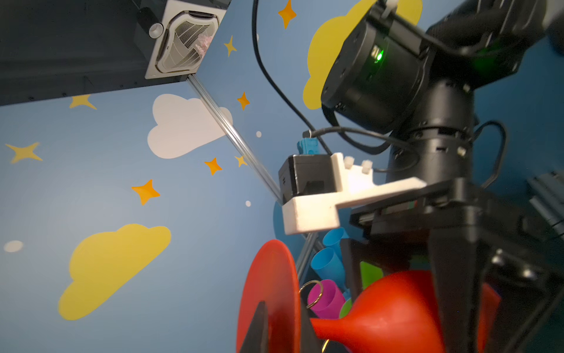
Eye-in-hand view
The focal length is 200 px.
The distance between the lens and pixel x=249, y=313 is 0.110 m.
The distance between the lens and pixel x=211, y=51 is 0.755 m.
The distance between the lens and pixel x=179, y=149 is 0.686 m.
The distance between the lens and pixel x=317, y=186 is 0.118 m.
The distance between the lens and pixel x=359, y=332 is 0.106 m.
The distance between the lens and pixel x=133, y=125 is 0.607 m.
Straight-line distance, pixel x=179, y=149 to pixel x=133, y=125: 0.139 m.
